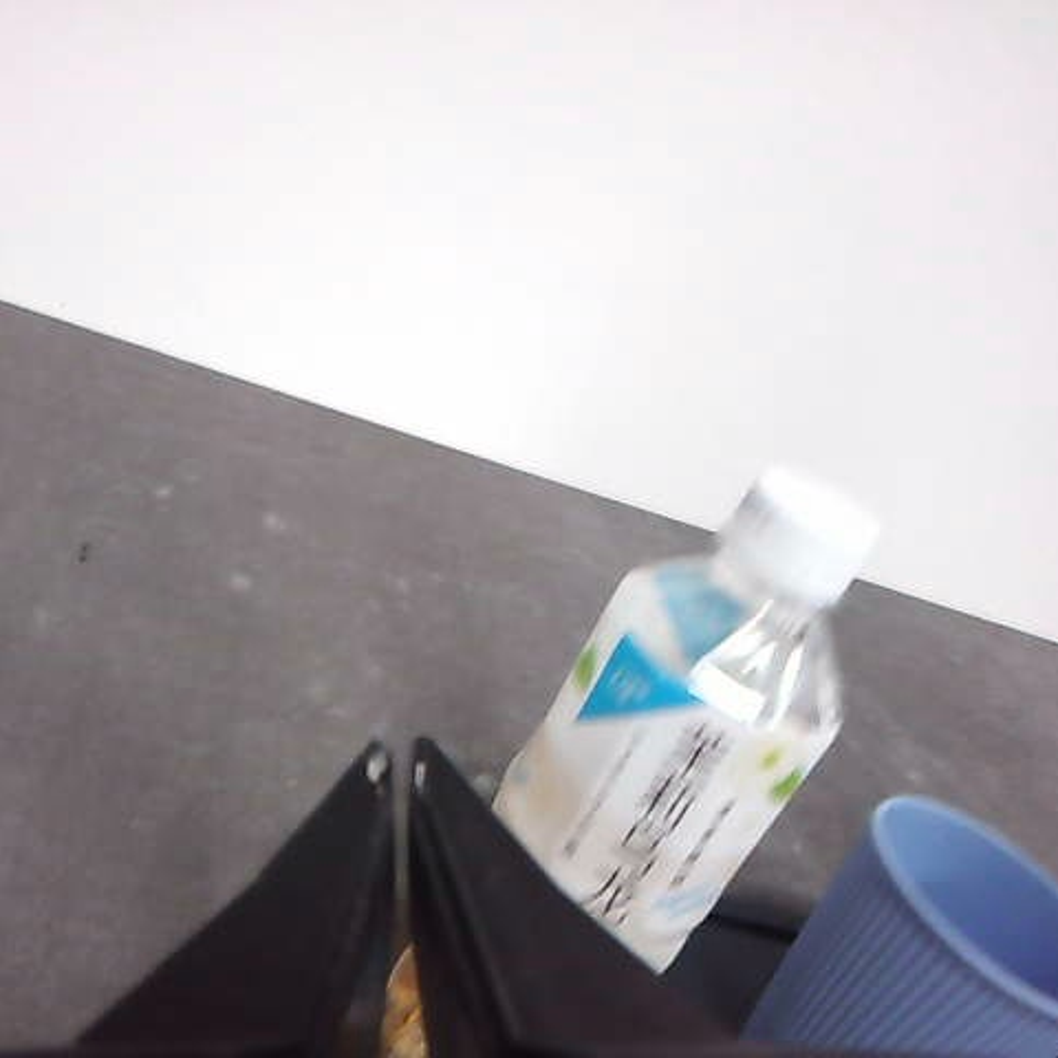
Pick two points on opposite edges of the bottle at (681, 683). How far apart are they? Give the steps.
Actual span ≈ 6.0 cm
Edge pixels: (597, 622), (807, 775)
Span in the image = √((807 - 597)² + (775 - 622)²) = 260 px
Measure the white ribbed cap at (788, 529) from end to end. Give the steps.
Actual span ≈ 2.9 cm
Edge pixels: (742, 500), (855, 572)
Span in the image = √((855 - 742)² + (572 - 500)²) = 134 px
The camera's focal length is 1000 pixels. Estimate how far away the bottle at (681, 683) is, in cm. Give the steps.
Depth = focal length × actual span / span in the image = 1000 × 6.0 / 260 = 23.1 cm
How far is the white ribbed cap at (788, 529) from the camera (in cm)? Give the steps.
Depth = focal length × actual span / span in the image = 1000 × 2.9 / 134 = 21.6 cm
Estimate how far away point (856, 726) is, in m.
0.644
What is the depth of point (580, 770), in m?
0.248
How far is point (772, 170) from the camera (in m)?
0.703
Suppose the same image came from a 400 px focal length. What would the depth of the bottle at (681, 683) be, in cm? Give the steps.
Depth = focal length × actual span / span in the image = 400 × 6.0 / 260 = 9.2 cm
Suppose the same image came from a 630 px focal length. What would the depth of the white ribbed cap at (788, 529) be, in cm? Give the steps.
Depth = focal length × actual span / span in the image = 630 × 2.9 / 134 = 13.6 cm
